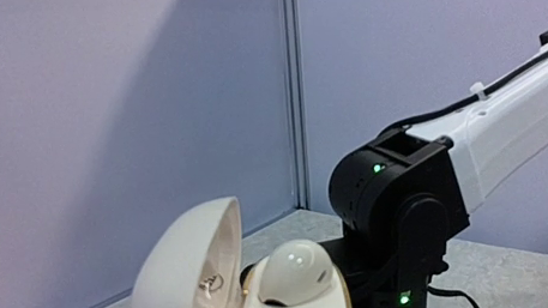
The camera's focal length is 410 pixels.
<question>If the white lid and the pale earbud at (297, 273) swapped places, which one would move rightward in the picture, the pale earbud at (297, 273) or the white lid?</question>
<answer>The white lid</answer>
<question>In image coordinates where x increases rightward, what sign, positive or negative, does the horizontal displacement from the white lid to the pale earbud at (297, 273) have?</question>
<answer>Positive</answer>
